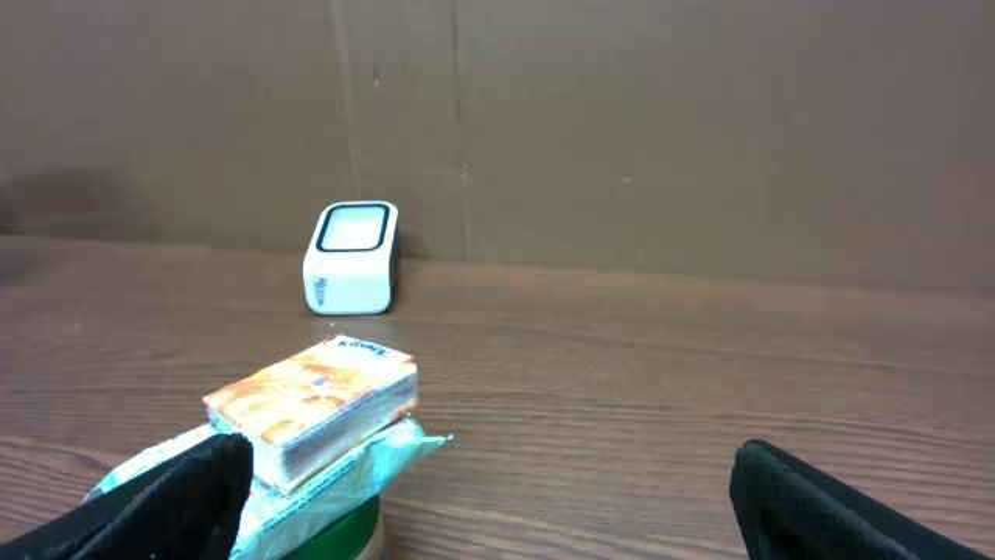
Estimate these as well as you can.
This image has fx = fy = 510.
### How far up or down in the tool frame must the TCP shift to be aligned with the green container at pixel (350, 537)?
12.0 cm down

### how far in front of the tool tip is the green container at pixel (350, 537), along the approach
7.8 cm

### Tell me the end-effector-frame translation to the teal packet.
7.7 cm to the left; 8.6 cm down; 5.8 cm forward

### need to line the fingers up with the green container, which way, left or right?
Left

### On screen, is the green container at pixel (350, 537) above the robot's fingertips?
No

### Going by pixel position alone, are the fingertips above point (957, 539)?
Yes

